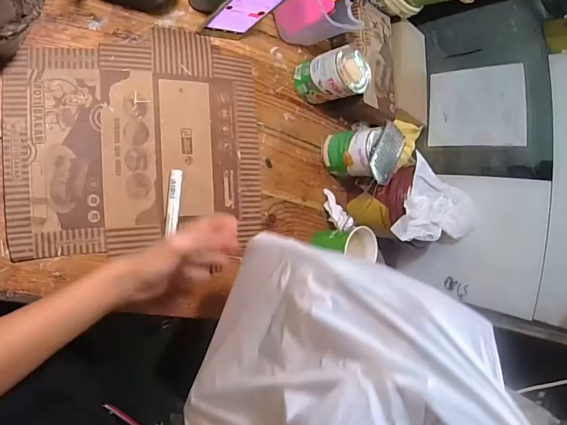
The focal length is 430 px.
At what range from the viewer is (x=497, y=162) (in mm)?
1055

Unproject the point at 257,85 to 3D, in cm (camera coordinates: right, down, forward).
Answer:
(-3.2, -19.1, 62.1)

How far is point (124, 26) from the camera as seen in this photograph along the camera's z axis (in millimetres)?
493

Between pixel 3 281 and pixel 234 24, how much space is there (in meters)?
0.446

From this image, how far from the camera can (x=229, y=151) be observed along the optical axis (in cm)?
58.8

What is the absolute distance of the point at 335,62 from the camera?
585mm

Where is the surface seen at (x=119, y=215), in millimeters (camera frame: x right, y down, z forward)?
(-196, 1, 486)

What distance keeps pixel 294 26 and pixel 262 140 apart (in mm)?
201

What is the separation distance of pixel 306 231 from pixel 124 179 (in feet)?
0.965

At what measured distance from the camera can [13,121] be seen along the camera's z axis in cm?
40.5

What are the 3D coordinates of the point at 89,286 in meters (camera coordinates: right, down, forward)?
(-0.164, 0.062, 0.332)

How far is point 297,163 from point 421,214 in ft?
0.679

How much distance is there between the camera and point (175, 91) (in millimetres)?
538

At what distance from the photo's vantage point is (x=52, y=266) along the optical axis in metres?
0.436

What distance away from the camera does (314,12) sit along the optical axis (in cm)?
62.7

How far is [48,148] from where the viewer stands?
433 mm
